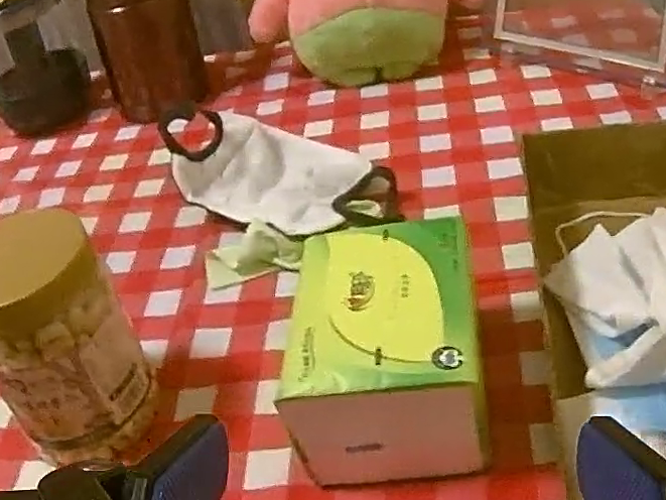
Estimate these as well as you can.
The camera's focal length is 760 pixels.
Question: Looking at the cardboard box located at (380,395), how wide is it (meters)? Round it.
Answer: 0.10

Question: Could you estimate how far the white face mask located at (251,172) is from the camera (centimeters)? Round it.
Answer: 62

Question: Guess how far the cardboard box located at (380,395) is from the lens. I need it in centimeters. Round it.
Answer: 35

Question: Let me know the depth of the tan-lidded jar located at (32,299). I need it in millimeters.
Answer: 366

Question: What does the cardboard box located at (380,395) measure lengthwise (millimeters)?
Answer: 144

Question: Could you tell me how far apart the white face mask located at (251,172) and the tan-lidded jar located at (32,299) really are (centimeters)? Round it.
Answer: 28

